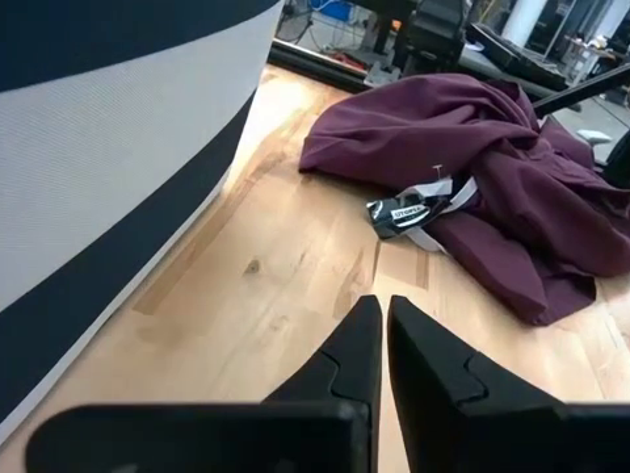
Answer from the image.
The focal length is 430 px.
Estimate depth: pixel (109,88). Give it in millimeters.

About 114 millimeters.

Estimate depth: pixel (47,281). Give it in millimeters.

About 136 millimeters.

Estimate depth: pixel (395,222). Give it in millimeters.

About 384 millimeters.

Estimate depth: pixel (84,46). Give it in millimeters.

About 97 millimeters.

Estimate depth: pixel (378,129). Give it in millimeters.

About 414 millimeters.

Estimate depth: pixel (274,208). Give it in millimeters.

About 374 millimeters.

